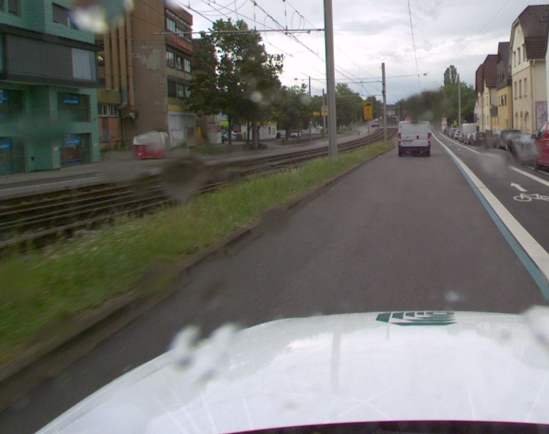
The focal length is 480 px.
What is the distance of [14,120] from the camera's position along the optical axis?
36718mm

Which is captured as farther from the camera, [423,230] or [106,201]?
[106,201]

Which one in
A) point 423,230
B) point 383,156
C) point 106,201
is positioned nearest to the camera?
point 423,230

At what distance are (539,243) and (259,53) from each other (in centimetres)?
5461

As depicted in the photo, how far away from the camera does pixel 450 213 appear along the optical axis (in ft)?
27.9

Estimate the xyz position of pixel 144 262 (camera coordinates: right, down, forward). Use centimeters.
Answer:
(-127, 43, 578)

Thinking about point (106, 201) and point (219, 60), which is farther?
point (219, 60)

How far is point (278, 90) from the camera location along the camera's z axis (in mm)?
56251

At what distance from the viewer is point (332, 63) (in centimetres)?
1922

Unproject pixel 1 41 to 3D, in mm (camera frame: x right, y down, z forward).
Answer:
(-15409, -10432, 32135)

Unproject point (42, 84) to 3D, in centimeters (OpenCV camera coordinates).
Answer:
(-1458, -881, 3566)

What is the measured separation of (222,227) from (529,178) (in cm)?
1034

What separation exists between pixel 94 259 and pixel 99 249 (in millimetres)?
270

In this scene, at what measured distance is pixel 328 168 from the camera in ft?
53.4

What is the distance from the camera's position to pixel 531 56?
1456 inches

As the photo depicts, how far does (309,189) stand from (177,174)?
1077 cm

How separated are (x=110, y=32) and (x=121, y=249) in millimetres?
50305

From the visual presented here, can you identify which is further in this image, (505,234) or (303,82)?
(303,82)

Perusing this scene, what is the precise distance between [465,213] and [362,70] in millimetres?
26407

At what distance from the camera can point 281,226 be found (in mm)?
8406

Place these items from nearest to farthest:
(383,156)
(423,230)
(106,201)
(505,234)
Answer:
(505,234), (423,230), (106,201), (383,156)

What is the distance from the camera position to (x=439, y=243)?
21.0 feet

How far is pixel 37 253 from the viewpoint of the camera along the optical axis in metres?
6.72
